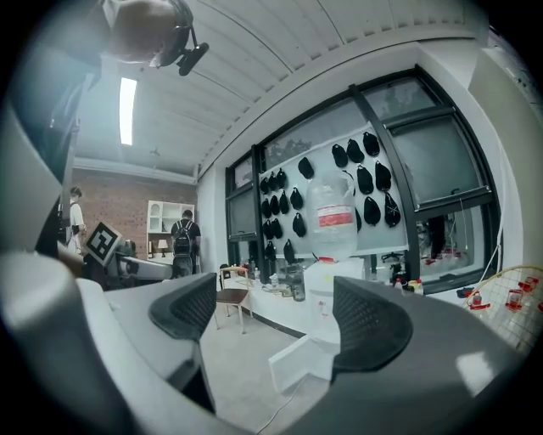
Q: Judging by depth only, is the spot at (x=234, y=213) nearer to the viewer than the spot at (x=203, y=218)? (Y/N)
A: Y.
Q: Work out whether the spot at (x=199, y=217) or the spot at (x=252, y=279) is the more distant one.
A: spot at (x=199, y=217)
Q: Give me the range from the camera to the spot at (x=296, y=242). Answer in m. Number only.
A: 1.51
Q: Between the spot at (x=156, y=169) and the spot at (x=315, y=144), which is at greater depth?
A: spot at (x=156, y=169)
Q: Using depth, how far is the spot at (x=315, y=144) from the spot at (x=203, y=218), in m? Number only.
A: 2.65
